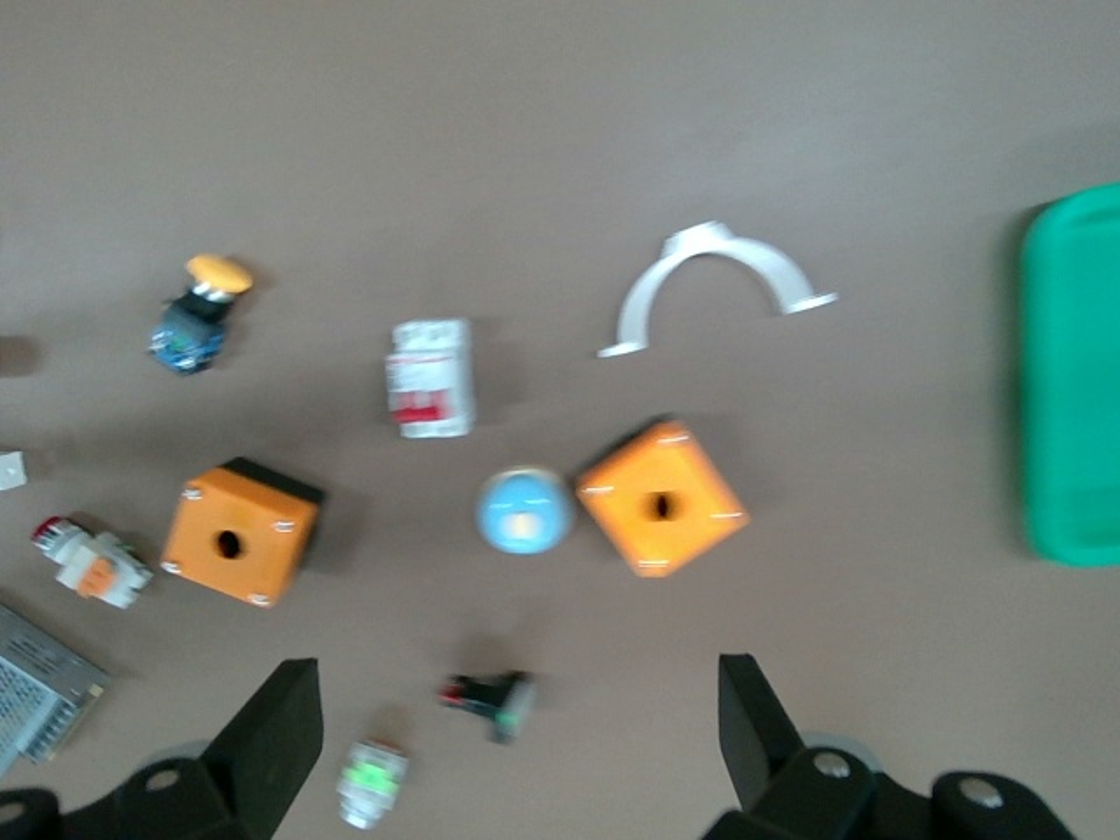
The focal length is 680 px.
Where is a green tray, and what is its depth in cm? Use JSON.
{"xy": [1071, 252], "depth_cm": 46.0}
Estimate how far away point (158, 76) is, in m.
0.455
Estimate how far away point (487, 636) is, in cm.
54.3
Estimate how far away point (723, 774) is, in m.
0.565
